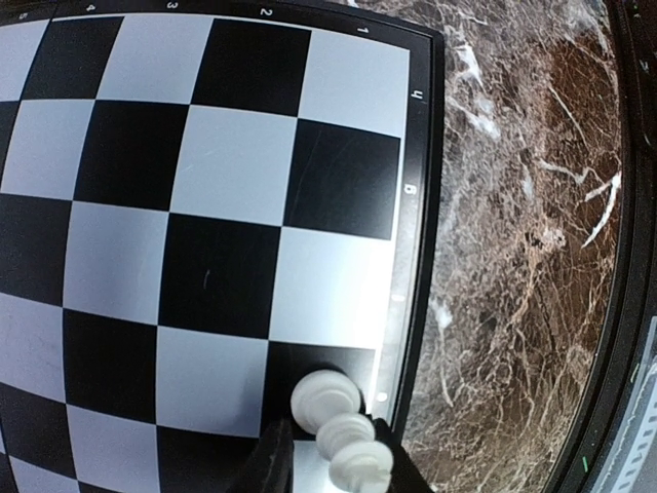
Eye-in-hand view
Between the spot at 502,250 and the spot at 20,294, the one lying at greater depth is the spot at 502,250.
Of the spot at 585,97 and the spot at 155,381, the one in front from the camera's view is the spot at 155,381.
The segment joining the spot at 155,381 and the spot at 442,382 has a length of 4in.
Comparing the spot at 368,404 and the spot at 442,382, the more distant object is the spot at 442,382.
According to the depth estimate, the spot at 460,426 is 5in from the camera.
